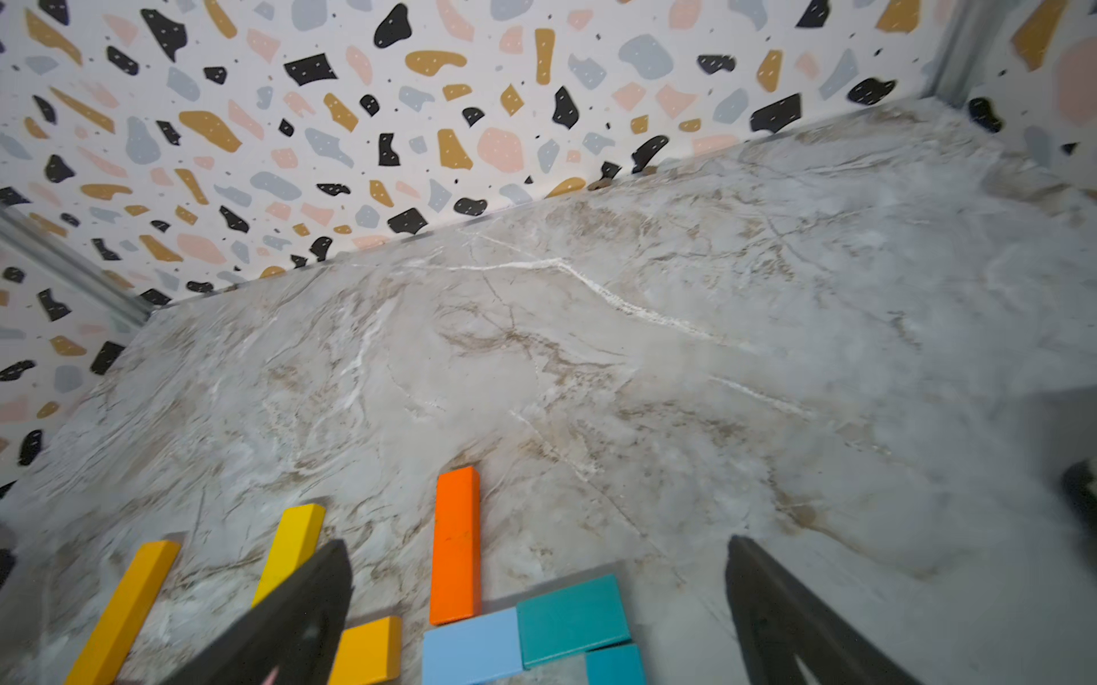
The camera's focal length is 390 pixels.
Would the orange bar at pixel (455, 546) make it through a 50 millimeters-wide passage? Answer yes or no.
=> Yes
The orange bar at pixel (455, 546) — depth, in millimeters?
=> It's about 256 millimeters away.
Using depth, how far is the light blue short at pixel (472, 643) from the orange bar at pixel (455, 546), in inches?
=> Straight line: 2.1 inches.
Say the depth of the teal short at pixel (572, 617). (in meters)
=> 0.216 meters or so.
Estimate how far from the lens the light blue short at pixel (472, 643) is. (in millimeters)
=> 221 millimeters or so.
